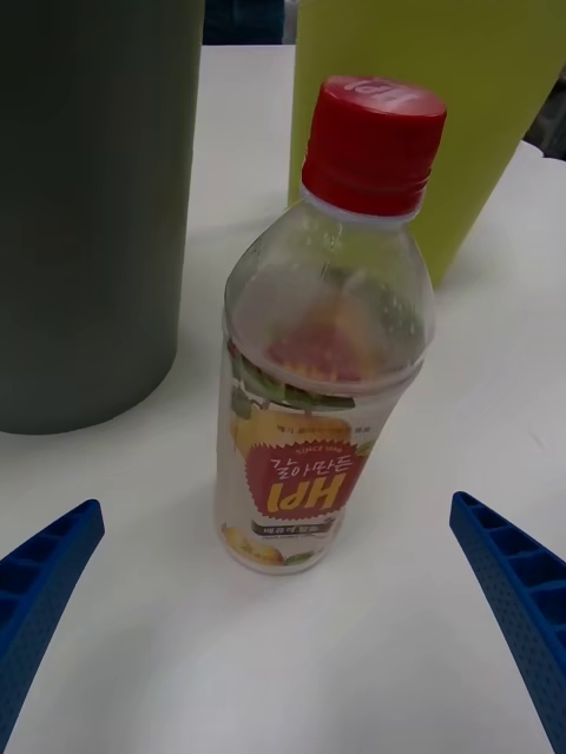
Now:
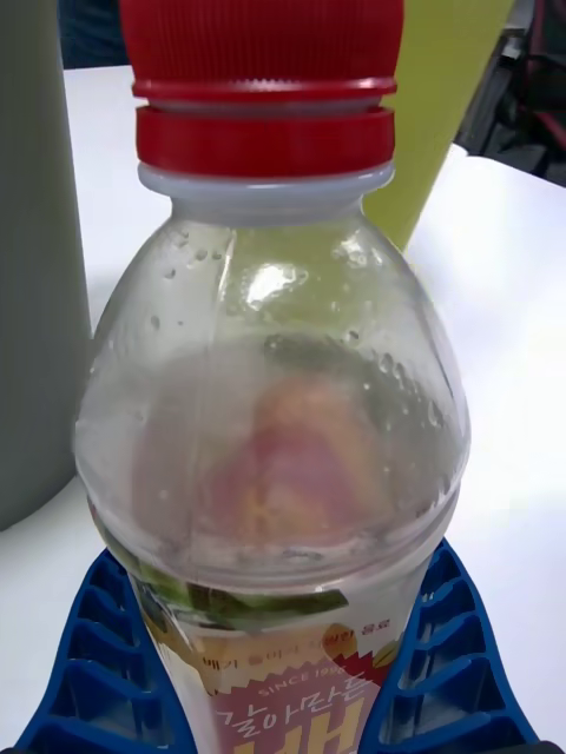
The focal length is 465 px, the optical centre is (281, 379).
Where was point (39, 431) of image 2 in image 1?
[136, 341]
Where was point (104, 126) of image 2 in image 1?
hidden
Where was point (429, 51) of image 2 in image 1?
[513, 43]
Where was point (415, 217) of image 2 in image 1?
[480, 201]
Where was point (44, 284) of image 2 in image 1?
[163, 212]
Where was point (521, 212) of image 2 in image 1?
out of view
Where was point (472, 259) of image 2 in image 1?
[530, 254]
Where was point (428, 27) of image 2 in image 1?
[514, 21]
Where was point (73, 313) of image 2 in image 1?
[177, 244]
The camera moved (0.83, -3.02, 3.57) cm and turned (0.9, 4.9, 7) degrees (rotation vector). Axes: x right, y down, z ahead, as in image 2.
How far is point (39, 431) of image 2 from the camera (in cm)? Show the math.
Match in image 1: (136, 341)
Lens distortion: small
Corrected for the turn = (136, 341) rotated by (-0.9, -4.9, -7) degrees = (88, 368)
Disparity in y = 368 - 431 = -63 px
Pixels from centre = 368 - 379 = -11 px
Depth = (focal length * move down - pixels from centre * move ahead) / disparity = (465 * (-3.02) - (-11) * 3.57) / (-63) = (-1404.3 - (-39.27)) / (-63) = -1365.03 / (-63) = 21.7 cm
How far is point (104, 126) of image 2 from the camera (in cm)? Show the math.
Match in image 1: hidden, so can't triangulate
Depth: about 62.2 cm
